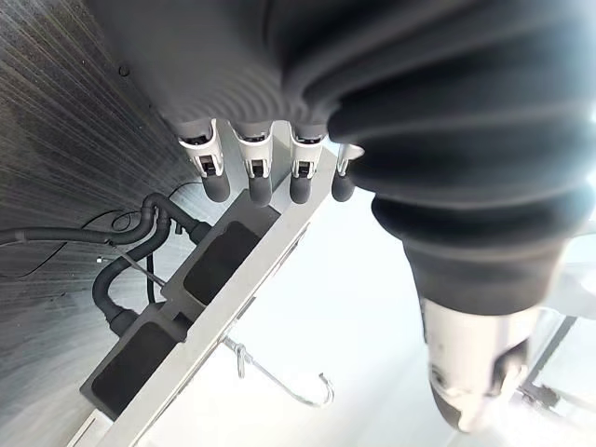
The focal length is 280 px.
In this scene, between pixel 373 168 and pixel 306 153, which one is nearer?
pixel 373 168

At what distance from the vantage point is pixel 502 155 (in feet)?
0.18

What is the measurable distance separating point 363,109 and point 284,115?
32 mm

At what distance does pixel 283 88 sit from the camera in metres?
0.07

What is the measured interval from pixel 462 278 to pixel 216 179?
0.413 feet

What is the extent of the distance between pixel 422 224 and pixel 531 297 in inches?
1.16

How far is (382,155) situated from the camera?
0.06 meters

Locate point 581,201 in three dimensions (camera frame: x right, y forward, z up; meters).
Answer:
(0.056, 0.057, 0.006)

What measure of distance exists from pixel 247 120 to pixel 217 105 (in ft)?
0.03

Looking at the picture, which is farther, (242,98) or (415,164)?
(242,98)

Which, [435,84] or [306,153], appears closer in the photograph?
[435,84]

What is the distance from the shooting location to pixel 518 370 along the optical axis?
7.0 centimetres

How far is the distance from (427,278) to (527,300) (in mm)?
21

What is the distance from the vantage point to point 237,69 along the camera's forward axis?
73 millimetres

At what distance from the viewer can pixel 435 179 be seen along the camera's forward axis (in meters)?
0.05

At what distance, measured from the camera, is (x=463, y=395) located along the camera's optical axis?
7.8 cm

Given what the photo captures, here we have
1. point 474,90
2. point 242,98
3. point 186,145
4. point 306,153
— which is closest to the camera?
point 474,90

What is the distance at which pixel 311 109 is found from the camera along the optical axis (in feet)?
0.24

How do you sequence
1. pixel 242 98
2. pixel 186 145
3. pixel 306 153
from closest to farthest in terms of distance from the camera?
pixel 242 98 → pixel 186 145 → pixel 306 153

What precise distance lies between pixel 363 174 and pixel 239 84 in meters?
0.04

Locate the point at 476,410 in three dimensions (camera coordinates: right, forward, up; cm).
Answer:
(4.7, 7.9, -5.0)

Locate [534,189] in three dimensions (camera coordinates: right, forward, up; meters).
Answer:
(0.043, 0.054, 0.008)

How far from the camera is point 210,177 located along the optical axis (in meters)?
0.15
